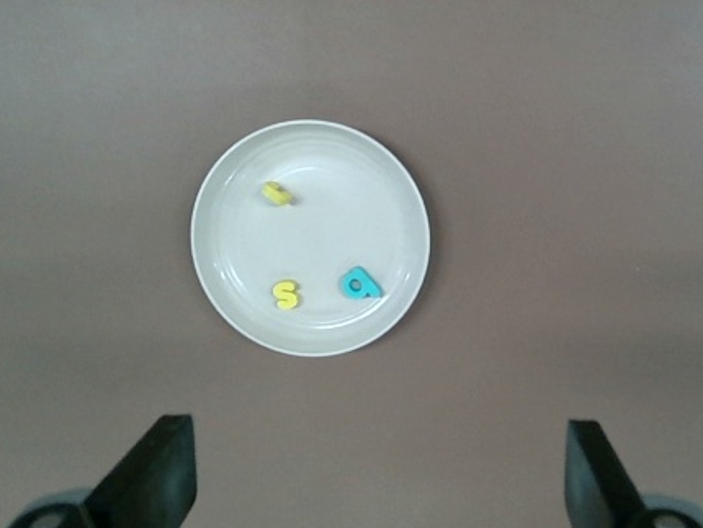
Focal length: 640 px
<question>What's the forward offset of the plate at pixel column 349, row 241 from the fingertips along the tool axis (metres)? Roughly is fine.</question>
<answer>0.38 m</answer>
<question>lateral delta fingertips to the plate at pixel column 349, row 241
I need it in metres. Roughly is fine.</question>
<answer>left 0.05 m</answer>
